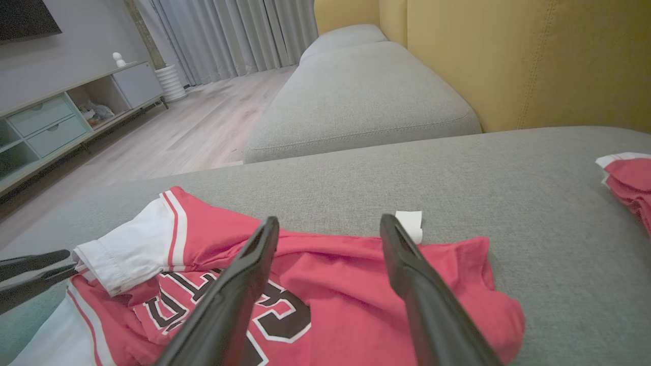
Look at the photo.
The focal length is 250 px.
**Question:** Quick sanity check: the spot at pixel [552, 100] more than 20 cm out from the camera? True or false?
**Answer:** True.

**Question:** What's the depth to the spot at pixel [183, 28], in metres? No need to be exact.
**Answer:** 3.09 m.

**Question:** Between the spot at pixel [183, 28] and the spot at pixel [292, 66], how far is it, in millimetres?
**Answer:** 1439 mm.

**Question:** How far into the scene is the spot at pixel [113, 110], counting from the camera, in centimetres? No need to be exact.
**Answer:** 222 cm.

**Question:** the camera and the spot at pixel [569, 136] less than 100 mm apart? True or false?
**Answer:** False.

